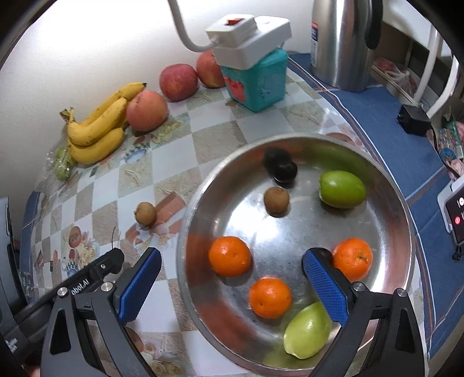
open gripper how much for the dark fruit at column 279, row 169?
2.6cm

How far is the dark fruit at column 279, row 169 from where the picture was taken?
17.0cm

